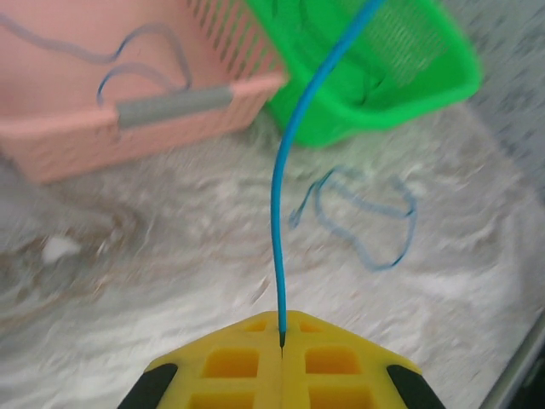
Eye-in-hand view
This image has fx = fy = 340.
Who's farther from the camera here, pixel (295,248) or pixel (524,34)?
pixel (524,34)
distance pixel (283,14) and pixel (415,313)
[cm] Don't use digits.
thirty-eight centimetres
For this image, is the camera closer to pixel (73,340) or not, when compared with pixel (261,89)? Write 1 for yes and 0 for no.
1
Given pixel (272,67) and pixel (283,14), return the one farther from the camera.
pixel (283,14)
Need depth of pixel (415,313) from the camera. [cm] Don't use digits.
thirty-two centimetres
Based on this photo, what's the distance between pixel (272,67) and pixel (73,340)? [cm] Don't use digits.
twenty-five centimetres
Pixel (295,248) and pixel (524,34): distance? [cm] Don't use digits.
fifty centimetres
